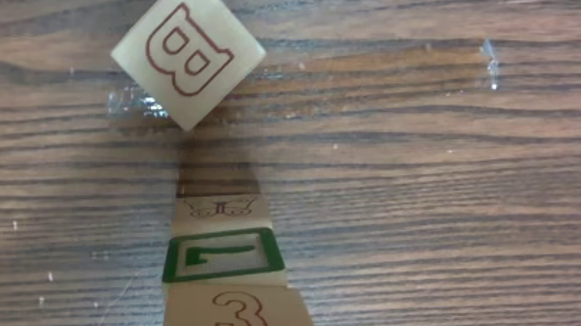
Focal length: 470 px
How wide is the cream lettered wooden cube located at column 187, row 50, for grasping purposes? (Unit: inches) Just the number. 1
